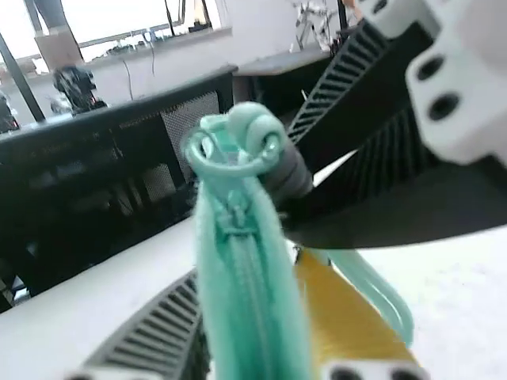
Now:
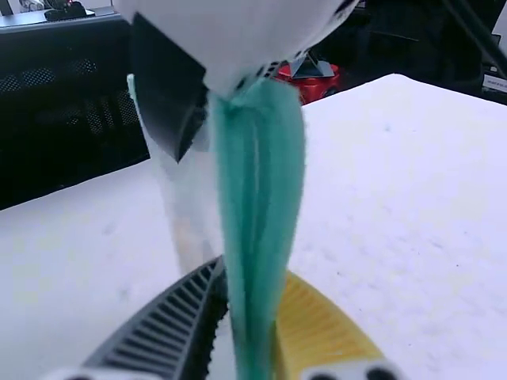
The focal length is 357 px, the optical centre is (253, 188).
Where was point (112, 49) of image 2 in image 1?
[135, 134]
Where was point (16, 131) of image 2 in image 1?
[53, 221]
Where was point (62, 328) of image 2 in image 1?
out of view
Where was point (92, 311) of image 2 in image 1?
out of view
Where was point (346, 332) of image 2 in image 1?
on the gripper
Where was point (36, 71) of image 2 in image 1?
[67, 164]
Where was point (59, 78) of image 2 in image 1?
[89, 167]
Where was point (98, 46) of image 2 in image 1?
[122, 133]
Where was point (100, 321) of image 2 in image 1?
out of view
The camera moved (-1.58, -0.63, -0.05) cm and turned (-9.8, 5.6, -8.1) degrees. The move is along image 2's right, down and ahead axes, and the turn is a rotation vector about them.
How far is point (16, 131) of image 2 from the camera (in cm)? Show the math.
Match in image 1: (53, 221)
Lens distortion: small
Without the rotation = (53, 221) rotated by (9.8, -5.6, 8.1) degrees = (5, 127)
Shift in x = 5 - 16 = -11 px
Pixels from centre = 5 - 253 = -248 px
Depth = (focal length * move right - pixels from centre * move ahead) / shift = (357 * (-1.58) - (-248) * (-0.05)) / (-11) = (-564.06 - 12.4) / (-11) = -576.46 / (-11) = 52.4 cm
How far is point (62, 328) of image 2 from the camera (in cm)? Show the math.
Match in image 1: out of view, so can't triangulate
Estimated depth: about 30.4 cm
